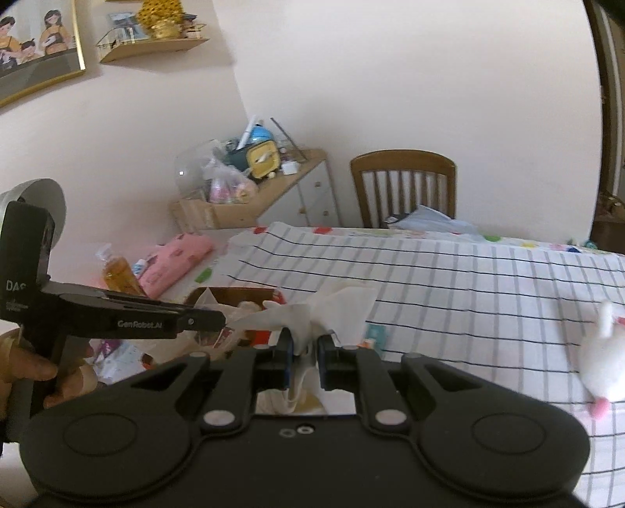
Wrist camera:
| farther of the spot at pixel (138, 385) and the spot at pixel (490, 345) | The spot at pixel (490, 345). |
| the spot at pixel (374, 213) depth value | 129.1 cm. |
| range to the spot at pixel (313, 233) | 69.1 cm. |
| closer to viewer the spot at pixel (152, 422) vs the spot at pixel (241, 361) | The spot at pixel (152, 422). |
